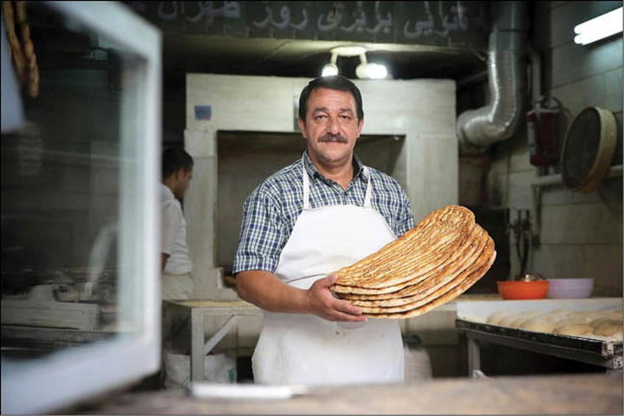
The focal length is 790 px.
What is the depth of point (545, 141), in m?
5.00
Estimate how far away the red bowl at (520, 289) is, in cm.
411.3
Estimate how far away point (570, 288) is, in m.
4.20
